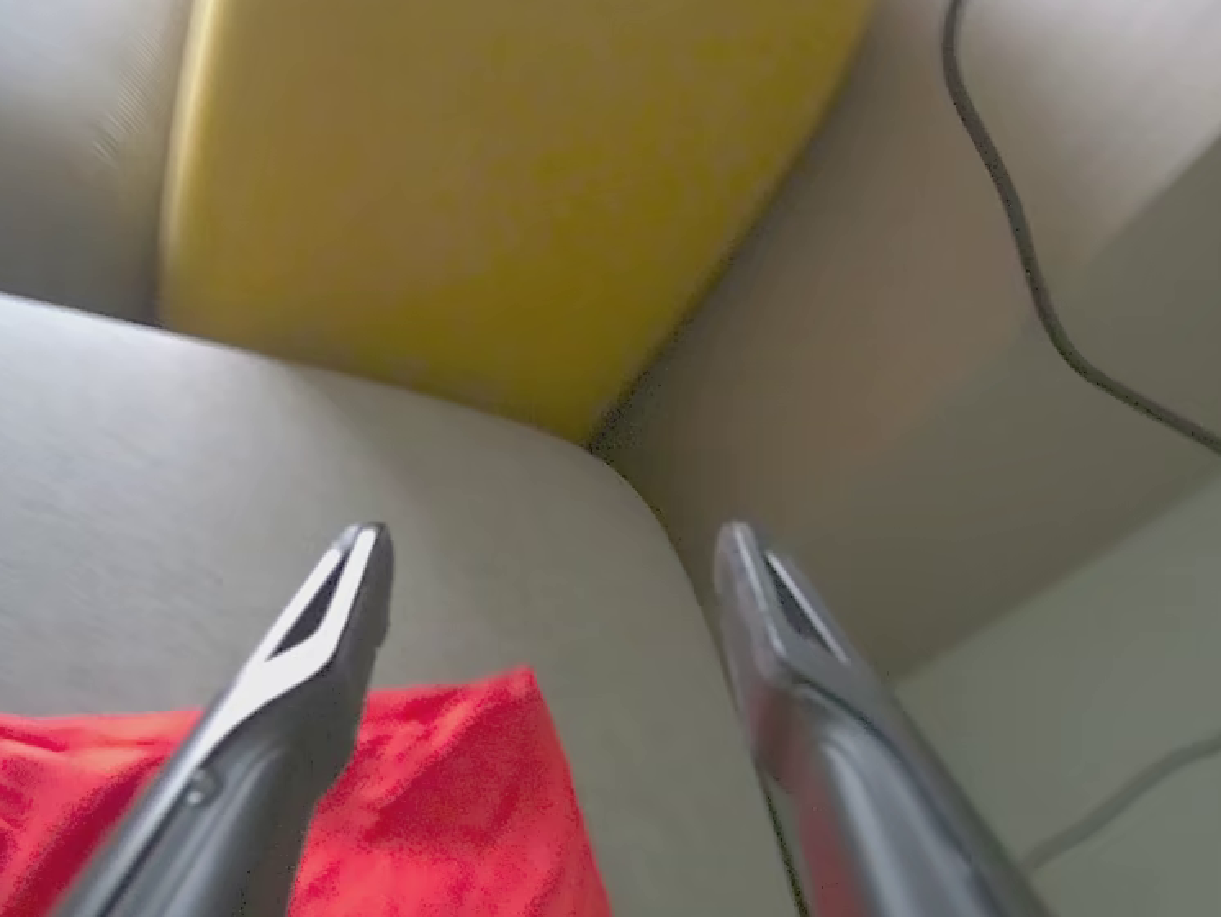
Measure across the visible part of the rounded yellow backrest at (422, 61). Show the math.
Real span ~ 29.7 cm
Edge pixels: (197, 9), (798, 148)
Span in pixels = sqrt((798 - 197)**2 + (148 - 9)**2) = 617 px
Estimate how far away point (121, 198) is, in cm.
50.3
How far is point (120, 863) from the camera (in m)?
0.062
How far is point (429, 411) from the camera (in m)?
0.442
